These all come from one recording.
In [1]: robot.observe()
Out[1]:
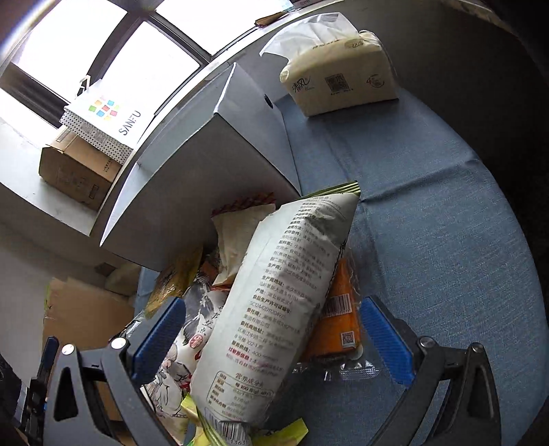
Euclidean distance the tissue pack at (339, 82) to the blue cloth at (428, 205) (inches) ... 7
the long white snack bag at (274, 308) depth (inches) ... 4
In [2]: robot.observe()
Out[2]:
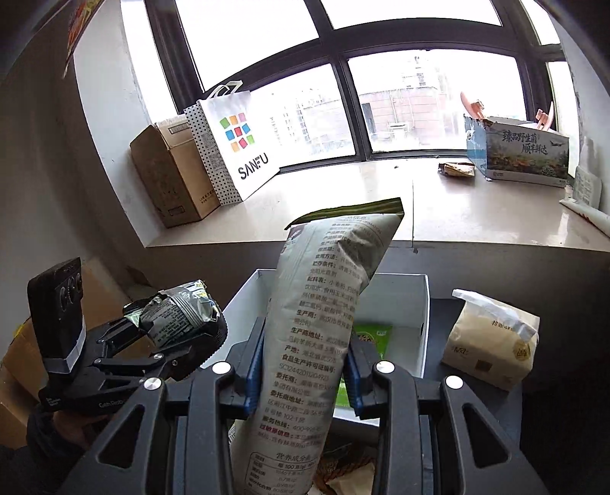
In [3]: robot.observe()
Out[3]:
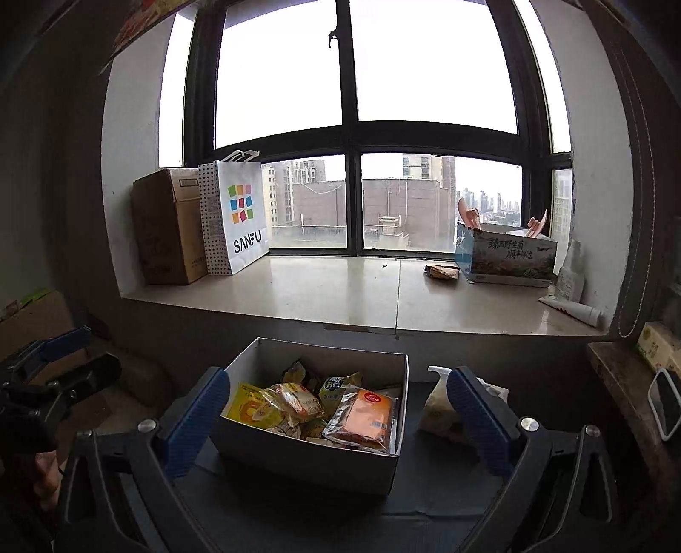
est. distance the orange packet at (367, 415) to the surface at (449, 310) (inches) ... 13
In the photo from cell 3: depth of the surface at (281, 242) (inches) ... 44
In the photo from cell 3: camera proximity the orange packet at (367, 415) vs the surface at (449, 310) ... orange packet at (367, 415)
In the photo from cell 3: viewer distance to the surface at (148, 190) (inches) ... 26
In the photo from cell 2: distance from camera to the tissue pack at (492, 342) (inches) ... 8
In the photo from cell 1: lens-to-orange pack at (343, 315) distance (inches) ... 5
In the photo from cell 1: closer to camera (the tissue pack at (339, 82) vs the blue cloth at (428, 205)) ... blue cloth
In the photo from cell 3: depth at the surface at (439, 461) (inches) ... 13
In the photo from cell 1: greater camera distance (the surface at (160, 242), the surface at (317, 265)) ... surface at (160, 242)
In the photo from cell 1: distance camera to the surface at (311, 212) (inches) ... 5
